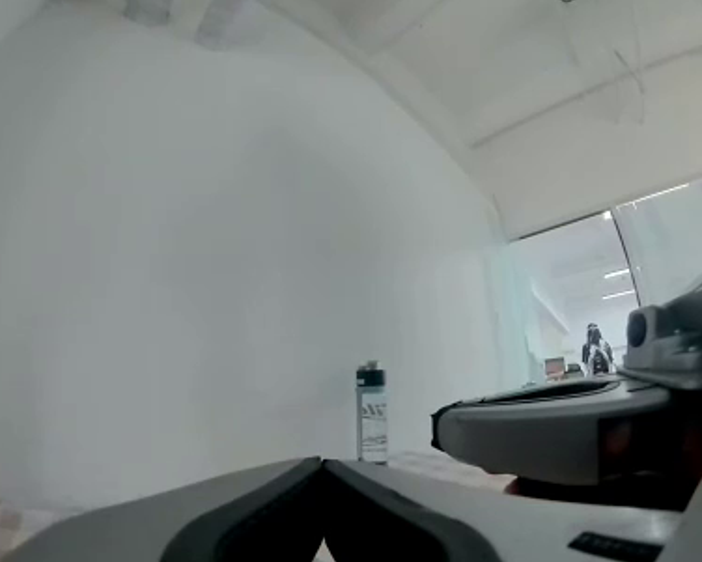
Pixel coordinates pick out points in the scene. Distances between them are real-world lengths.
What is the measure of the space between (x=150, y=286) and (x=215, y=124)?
0.427 meters

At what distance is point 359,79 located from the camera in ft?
4.039

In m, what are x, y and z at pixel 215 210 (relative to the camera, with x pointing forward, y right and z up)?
(0.537, -0.275, 0.151)

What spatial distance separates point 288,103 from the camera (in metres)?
0.798

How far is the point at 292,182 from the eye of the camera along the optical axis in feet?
2.337

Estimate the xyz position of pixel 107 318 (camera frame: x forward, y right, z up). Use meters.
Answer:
(0.349, -0.381, -0.051)

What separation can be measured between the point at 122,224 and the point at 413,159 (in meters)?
1.252

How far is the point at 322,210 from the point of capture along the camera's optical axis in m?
0.759

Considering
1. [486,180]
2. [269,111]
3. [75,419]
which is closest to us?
[75,419]

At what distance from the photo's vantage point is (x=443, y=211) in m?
1.378

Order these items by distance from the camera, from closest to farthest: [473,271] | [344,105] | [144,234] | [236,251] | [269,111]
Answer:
[144,234] → [236,251] → [269,111] → [344,105] → [473,271]

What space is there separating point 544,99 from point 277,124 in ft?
9.086

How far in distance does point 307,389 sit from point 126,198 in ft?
1.706

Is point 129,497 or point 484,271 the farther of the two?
point 484,271

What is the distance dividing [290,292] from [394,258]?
44.6 cm

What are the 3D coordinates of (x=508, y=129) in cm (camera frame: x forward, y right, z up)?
(254.4, 160.1, 155.5)

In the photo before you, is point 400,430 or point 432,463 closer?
point 432,463

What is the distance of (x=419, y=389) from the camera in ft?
2.771

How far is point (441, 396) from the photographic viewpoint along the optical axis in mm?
925

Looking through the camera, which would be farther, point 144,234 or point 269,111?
point 269,111

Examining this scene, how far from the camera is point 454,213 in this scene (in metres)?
1.488

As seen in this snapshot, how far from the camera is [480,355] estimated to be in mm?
1247

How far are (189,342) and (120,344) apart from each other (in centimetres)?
11.5
